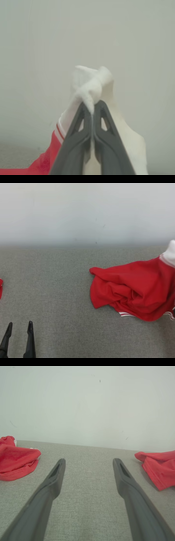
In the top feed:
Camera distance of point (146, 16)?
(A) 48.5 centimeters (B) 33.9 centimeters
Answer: A
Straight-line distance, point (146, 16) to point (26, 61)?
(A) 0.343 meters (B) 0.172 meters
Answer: A
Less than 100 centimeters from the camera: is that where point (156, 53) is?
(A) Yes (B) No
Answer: A
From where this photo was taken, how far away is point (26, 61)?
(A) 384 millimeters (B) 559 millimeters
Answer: B
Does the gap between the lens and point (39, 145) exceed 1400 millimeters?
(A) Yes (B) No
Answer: B
